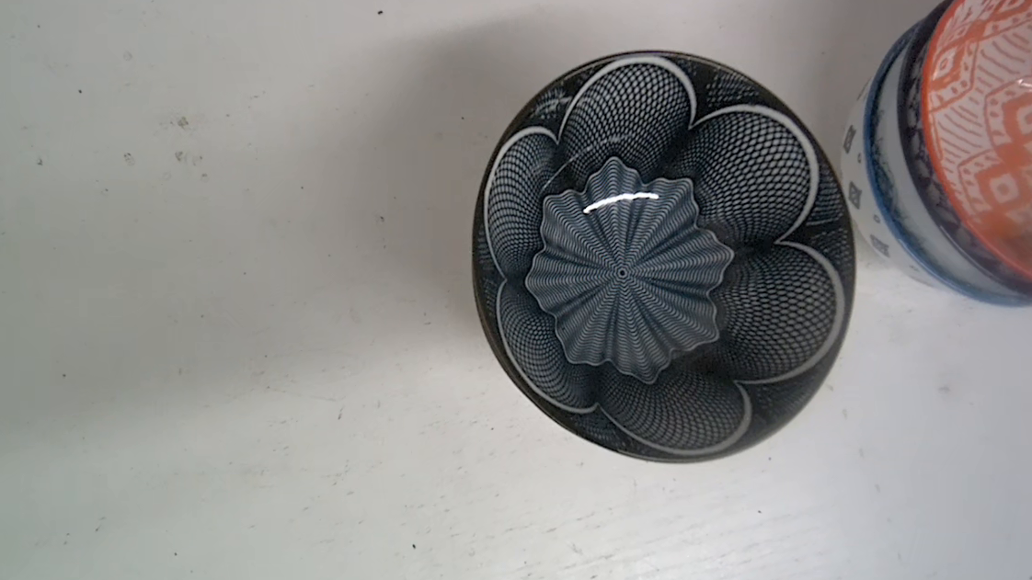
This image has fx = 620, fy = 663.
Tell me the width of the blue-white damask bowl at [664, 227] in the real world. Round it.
4 inches
